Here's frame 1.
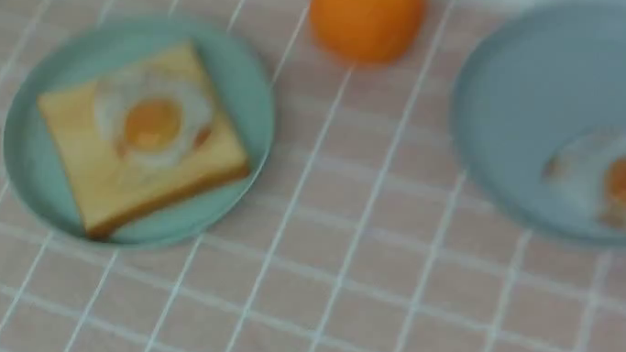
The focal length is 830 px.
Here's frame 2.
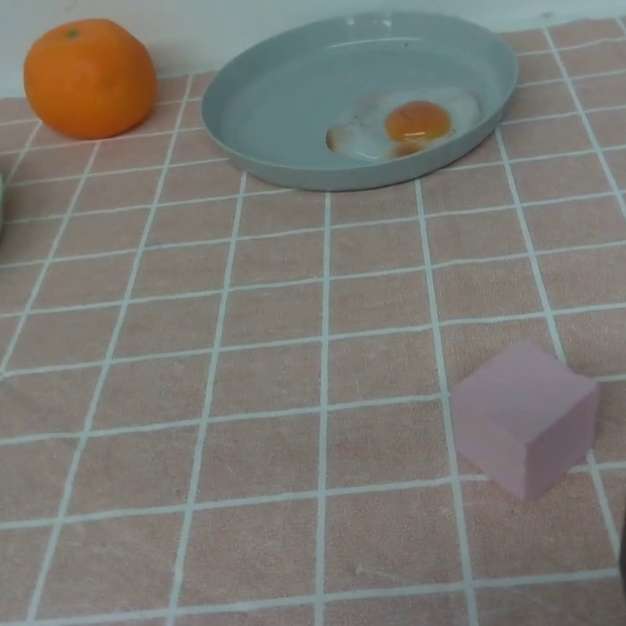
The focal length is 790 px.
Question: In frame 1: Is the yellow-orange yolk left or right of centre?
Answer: Left

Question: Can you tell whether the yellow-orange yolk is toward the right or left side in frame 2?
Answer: Right

